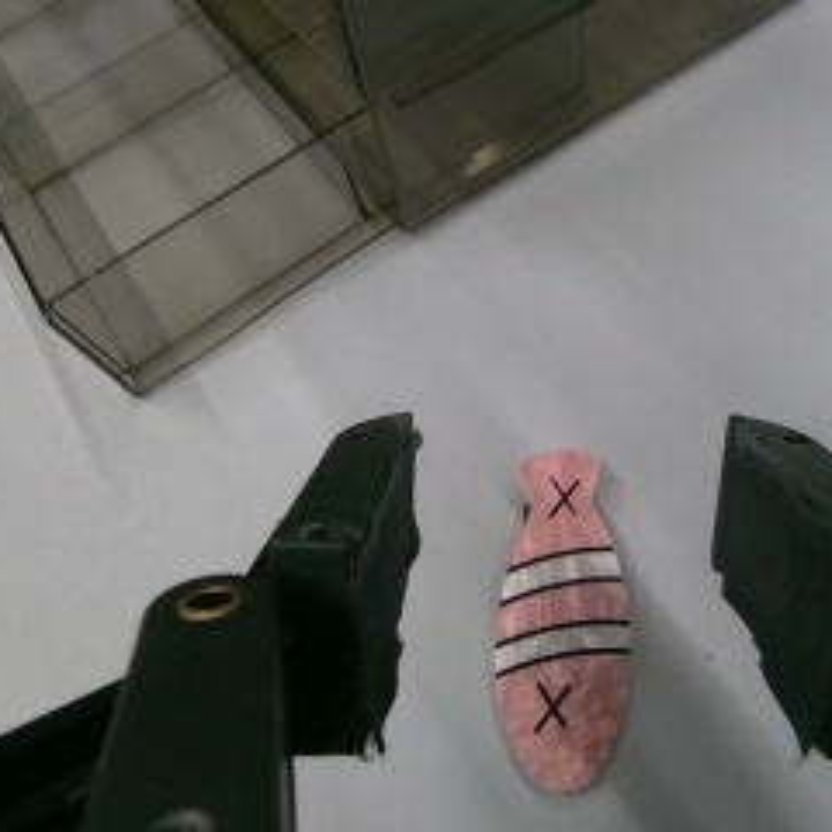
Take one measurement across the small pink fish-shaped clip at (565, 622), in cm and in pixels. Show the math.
True span ≈ 2.3 cm
Edge pixels: (497, 622), (629, 622)
Apparent span = 629 - 497 = 132 px
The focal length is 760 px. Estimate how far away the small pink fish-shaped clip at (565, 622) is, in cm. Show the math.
Depth = focal length · true span / apparent span = 760 · 2.3 / 132 = 13.2 cm
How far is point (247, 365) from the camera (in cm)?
16.6
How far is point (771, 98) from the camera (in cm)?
18.9
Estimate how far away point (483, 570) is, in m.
0.14
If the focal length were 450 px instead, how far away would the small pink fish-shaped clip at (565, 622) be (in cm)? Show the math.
Depth = focal length · true span / apparent span = 450 · 2.3 / 132 = 7.8 cm
